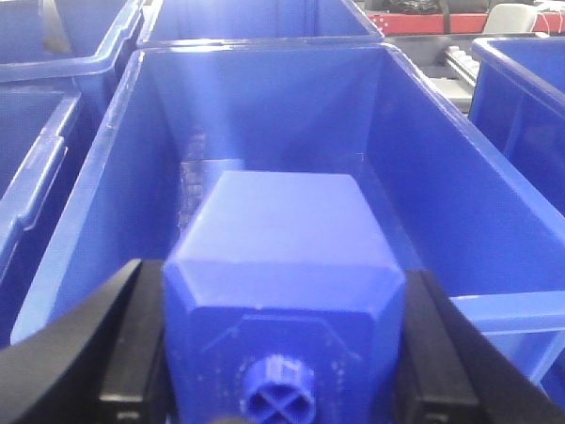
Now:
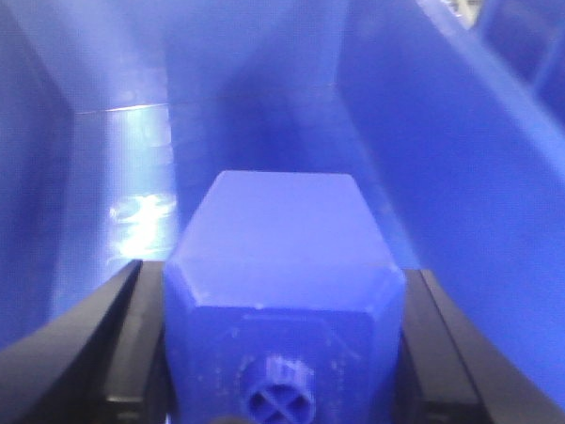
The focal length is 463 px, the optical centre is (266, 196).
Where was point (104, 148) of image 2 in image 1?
[200, 181]
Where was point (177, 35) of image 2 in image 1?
[259, 109]
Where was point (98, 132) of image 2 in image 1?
[195, 172]
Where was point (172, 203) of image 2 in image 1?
hidden
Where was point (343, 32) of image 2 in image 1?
[372, 115]
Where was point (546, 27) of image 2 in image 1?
[509, 113]
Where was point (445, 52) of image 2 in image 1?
[431, 115]
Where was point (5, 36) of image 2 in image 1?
[151, 101]
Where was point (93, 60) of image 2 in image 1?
[202, 122]
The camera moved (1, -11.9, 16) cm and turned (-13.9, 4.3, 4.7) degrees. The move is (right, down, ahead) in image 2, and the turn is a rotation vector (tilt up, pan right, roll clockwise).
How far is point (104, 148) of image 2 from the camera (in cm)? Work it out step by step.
Match in image 1: (200, 181)
Lens distortion: small
Without the rotation = (200, 181) rotated by (13.9, -4.3, -4.7) degrees = (155, 72)
Disparity in y = 72 - 148 = -76 px
Pixels from centre = 72 - 196 = -124 px
Depth = (focal length * move down - pixels from centre * move ahead) / disparity = (463 * (-11.9) - (-124) * 16) / (-76) = (-5509.7 - (-1984)) / (-76) = -3525.7 / (-76) = 46.4 cm
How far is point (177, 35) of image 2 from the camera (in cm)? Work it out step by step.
Match in image 1: (259, 109)
Lens distortion: small
Without the rotation = (259, 109) rotated by (13.9, -4.3, -4.7) degrees = (209, -14)
Disparity in y = -14 - 35 = -49 px
Pixels from centre = -14 - 196 = -210 px
Depth = (focal length * move down - pixels from centre * move ahead) / disparity = (463 * (-11.9) - (-210) * 16) / (-49) = (-5509.7 - (-3360)) / (-49) = -2149.7 / (-49) = 43.9 cm
